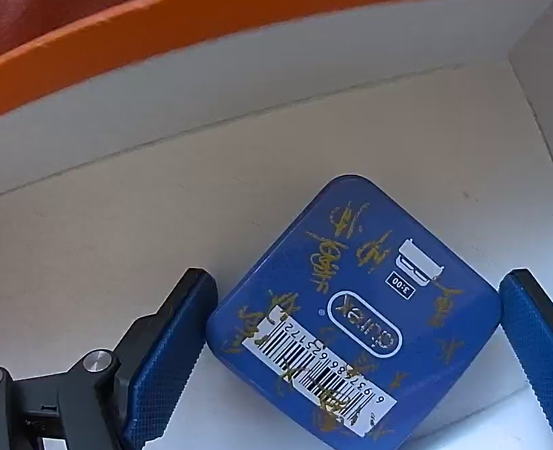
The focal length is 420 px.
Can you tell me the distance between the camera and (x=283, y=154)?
129 millimetres

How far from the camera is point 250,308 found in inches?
4.13

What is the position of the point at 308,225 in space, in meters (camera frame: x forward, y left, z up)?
(0.106, -0.008, 0.000)

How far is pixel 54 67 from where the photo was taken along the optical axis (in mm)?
85

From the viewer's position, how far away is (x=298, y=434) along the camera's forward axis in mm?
121

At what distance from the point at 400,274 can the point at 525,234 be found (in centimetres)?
5.8

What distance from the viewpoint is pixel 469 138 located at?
12.8 centimetres

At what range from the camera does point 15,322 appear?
0.414 ft

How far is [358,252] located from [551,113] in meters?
0.089

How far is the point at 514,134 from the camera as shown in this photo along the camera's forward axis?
127 millimetres

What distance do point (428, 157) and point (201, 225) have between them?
76mm

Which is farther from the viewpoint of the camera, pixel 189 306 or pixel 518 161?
pixel 518 161

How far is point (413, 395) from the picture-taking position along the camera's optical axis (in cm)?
10.0

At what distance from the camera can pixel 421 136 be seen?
0.128 metres

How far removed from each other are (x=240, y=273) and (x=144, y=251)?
32 mm

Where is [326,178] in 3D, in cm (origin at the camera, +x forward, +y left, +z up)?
(12.8, -1.5, 1.4)

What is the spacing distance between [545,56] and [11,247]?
201 millimetres

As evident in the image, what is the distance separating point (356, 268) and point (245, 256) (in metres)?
0.038

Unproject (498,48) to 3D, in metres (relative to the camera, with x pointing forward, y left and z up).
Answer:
(0.124, -0.080, 0.063)

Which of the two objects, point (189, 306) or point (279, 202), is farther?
point (279, 202)
